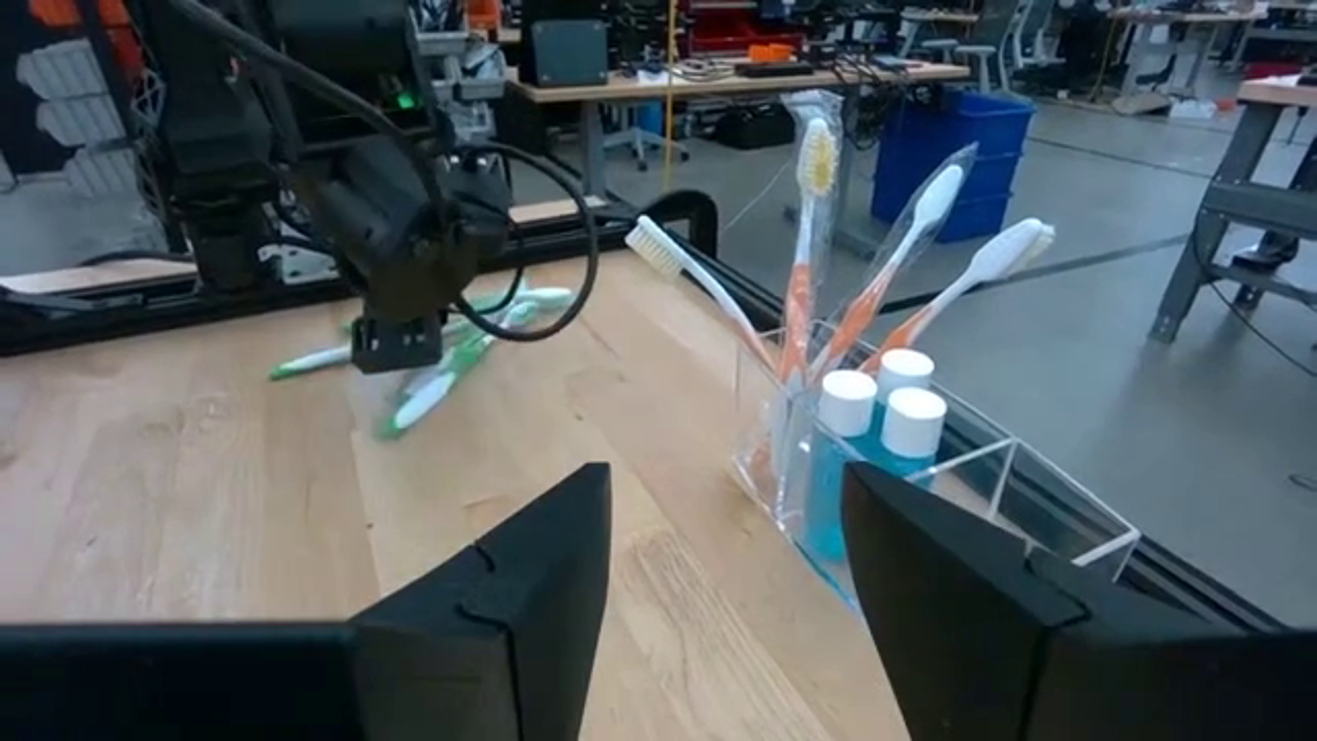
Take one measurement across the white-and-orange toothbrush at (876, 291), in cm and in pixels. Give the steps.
Actual span: about 12.2 cm
Edges: (820, 378), (958, 166)
Span in the image = sqrt((958 - 820)^2 + (378 - 166)^2) = 253 px
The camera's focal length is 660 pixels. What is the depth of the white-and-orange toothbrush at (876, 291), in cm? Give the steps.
Depth = focal length * actual span / span in the image = 660 * 12.2 / 253 = 31.8 cm
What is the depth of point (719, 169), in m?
4.075
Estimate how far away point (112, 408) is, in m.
0.430
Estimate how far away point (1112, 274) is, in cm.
271.4
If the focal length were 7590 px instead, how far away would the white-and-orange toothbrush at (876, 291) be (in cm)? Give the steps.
Depth = focal length * actual span / span in the image = 7590 * 12.2 / 253 = 366.0 cm
